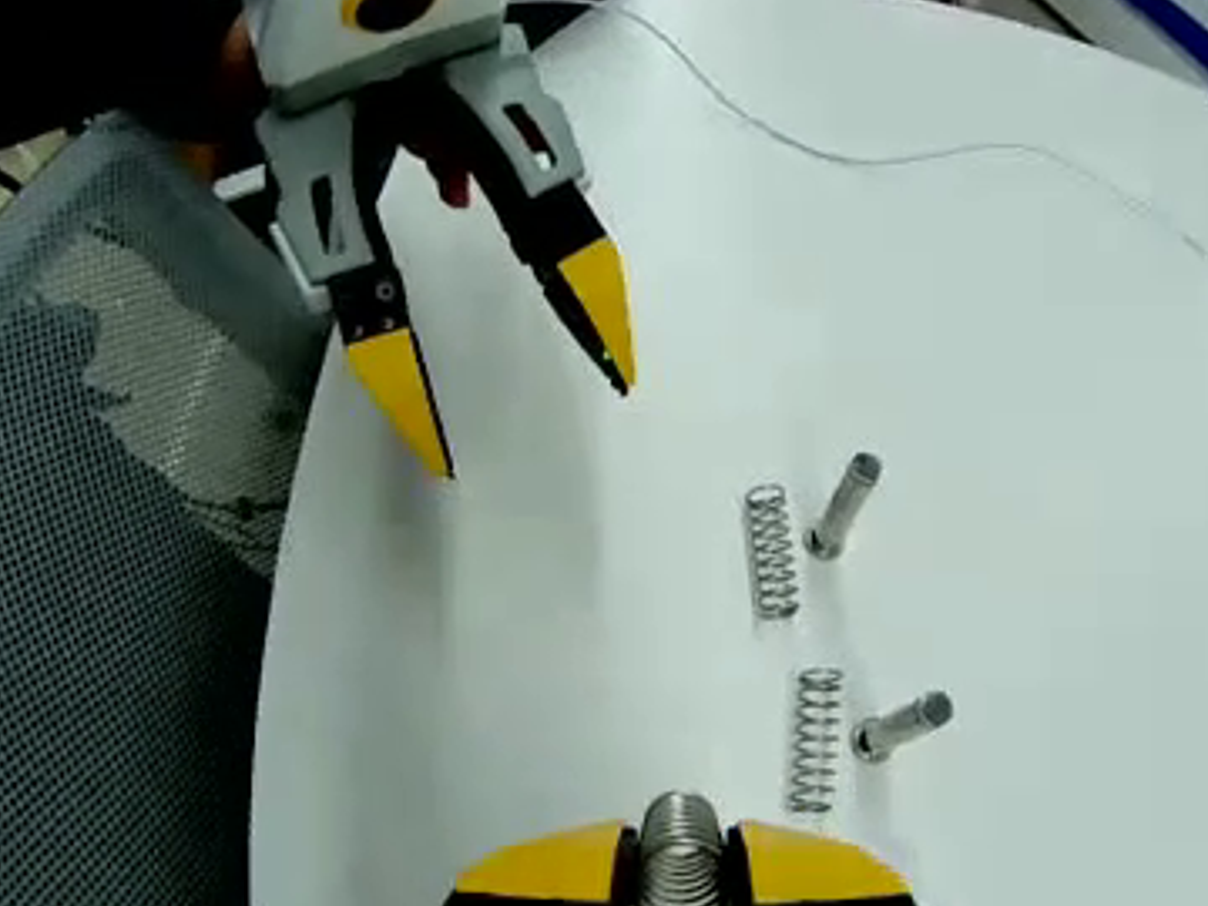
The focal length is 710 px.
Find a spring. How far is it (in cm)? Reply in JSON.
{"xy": [773, 551], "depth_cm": 27.3}
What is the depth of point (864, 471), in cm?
23.0
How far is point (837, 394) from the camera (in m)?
0.318
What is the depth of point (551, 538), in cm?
27.2
